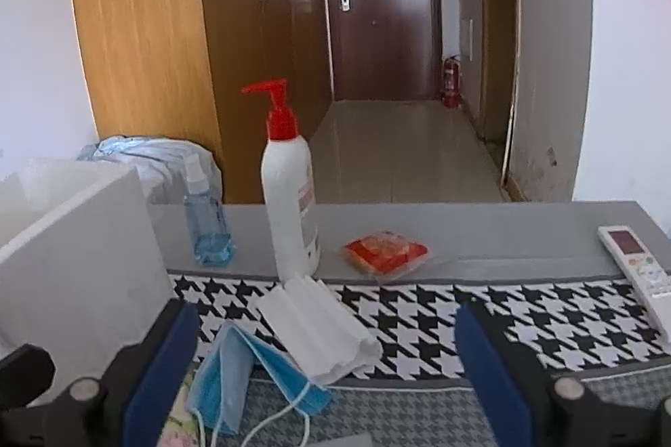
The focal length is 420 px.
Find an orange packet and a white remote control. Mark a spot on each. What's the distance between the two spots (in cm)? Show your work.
Orange packet: pixel (384, 254), depth ≈ 40.8 cm
White remote control: pixel (651, 283), depth ≈ 31.5 cm
Difference across the image ≈ 26.9 cm
Depth difference = 40.8 − 31.5 = 9.3 cm
Total distance = √(difference across the image² + depth difference²) = √(26.9² + 9.3²) = 28.5 cm
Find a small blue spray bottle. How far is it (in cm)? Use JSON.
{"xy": [207, 222], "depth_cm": 43.1}
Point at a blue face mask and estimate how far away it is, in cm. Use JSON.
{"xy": [230, 375], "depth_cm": 27.8}
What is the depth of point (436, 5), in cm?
332.5
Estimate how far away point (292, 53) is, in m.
2.463
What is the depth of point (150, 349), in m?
0.086
